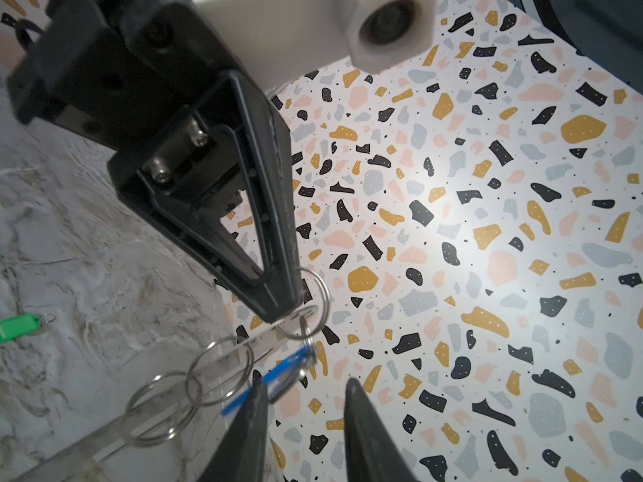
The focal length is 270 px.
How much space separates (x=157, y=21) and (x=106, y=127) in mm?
47

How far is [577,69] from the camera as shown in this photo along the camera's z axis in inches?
22.52

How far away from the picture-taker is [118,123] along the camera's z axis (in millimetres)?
97

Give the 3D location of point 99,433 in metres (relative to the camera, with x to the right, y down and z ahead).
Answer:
(-0.266, 0.215, 0.310)

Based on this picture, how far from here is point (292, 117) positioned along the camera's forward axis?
2.505ft

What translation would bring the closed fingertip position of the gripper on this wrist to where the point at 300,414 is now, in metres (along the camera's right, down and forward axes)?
(-0.040, 0.298, 0.488)

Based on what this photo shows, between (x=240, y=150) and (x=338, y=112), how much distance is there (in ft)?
2.271

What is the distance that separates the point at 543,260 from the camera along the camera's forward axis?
20.62 inches

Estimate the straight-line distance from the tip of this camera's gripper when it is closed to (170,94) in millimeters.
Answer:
111

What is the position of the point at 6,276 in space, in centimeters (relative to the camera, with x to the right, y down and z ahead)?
(-38.8, 4.0, 31.0)

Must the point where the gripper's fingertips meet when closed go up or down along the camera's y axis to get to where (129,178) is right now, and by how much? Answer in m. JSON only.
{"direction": "up", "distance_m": 0.072}

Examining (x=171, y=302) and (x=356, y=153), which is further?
(x=356, y=153)

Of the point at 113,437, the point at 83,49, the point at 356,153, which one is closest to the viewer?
the point at 83,49

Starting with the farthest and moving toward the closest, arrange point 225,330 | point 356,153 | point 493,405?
1. point 356,153
2. point 225,330
3. point 493,405

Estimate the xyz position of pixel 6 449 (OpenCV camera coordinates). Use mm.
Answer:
(-299, 185, 240)

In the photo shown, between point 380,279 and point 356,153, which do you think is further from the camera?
point 356,153

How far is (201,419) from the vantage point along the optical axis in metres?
0.442

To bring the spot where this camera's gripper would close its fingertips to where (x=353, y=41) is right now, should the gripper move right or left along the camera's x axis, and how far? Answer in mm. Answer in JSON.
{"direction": "right", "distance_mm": 19}

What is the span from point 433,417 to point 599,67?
2.326 feet

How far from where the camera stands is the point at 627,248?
493 mm

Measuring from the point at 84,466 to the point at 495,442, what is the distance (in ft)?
1.944

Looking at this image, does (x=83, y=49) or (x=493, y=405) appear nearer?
(x=83, y=49)

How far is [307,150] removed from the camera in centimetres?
72.5

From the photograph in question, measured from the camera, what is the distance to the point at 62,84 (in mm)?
81

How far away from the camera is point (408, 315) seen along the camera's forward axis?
1.854 ft

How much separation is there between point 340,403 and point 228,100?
0.596 meters

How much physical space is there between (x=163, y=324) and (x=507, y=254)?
0.658m
